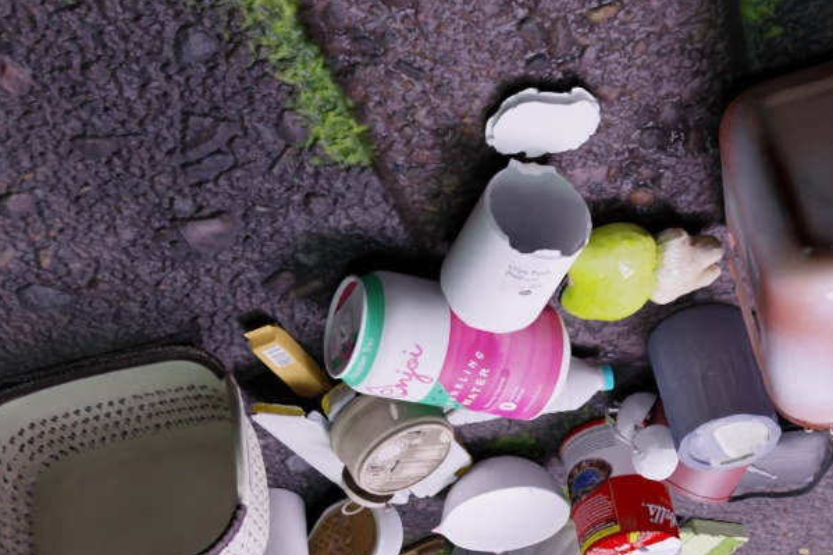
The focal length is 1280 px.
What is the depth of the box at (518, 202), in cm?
82.8
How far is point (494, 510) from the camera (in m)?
1.131
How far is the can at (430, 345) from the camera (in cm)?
92.6
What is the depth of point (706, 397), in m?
0.943
